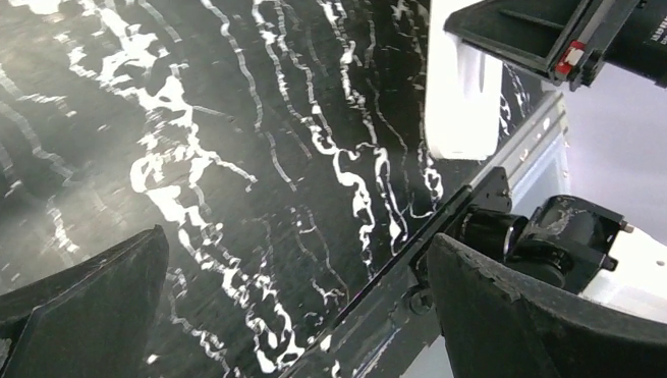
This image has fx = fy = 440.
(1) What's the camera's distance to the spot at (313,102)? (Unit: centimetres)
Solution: 35.6 cm.
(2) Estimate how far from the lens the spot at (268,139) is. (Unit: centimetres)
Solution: 33.0 cm.
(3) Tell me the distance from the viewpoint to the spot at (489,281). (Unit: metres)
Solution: 0.104 m.
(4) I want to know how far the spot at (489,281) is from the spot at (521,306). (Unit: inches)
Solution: 0.6 in.
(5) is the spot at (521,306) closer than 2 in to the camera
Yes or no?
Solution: No.
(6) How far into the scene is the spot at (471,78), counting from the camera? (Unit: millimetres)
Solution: 350 mm.
